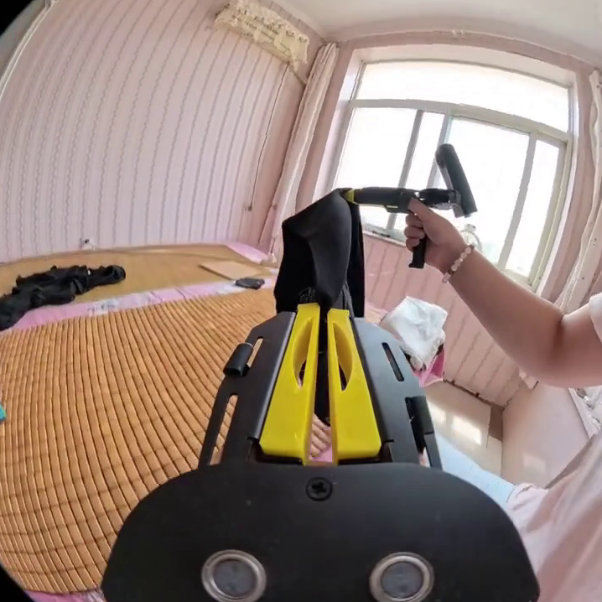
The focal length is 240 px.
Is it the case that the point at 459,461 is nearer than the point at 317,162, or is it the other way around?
the point at 459,461

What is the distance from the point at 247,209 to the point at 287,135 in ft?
3.373

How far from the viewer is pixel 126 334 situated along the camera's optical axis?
0.777 meters

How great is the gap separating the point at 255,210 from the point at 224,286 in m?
1.577

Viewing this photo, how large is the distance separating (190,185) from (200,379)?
6.630ft

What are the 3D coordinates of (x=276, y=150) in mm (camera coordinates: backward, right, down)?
(-2450, -328, -1751)

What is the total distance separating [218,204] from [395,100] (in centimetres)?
220.7

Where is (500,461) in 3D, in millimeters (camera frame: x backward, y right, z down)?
(-1084, 1445, 1208)

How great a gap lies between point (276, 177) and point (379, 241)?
147.5 centimetres

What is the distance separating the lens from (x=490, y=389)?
5.364ft

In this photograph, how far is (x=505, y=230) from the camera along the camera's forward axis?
1.481 m

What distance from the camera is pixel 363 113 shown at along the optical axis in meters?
2.156

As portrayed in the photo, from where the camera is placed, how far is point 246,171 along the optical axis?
2.341 meters

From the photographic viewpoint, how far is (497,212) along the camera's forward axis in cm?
149.6

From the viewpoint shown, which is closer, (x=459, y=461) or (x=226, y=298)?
(x=459, y=461)

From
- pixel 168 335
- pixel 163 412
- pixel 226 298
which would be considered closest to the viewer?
pixel 163 412

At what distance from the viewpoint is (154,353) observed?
73.2 centimetres

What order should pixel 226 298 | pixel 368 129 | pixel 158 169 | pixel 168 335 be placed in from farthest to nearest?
pixel 368 129, pixel 158 169, pixel 226 298, pixel 168 335

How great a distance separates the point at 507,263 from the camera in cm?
153.7

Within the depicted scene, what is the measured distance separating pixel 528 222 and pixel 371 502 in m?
2.430

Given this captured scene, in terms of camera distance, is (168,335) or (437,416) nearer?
(168,335)

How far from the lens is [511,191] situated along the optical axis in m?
1.379

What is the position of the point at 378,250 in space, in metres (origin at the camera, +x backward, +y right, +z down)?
(-2.150, 0.736, -0.490)
